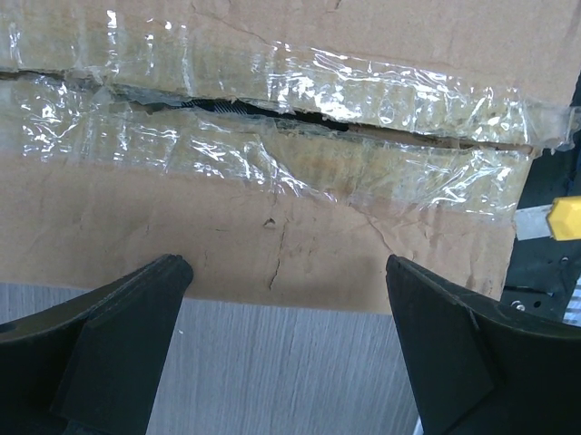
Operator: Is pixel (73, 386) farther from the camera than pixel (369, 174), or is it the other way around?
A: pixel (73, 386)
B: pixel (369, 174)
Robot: B
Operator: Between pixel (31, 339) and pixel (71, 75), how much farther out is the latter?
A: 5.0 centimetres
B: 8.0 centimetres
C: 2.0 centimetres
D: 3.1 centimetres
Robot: A
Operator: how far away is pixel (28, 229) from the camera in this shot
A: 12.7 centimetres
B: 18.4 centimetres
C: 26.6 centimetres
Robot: A
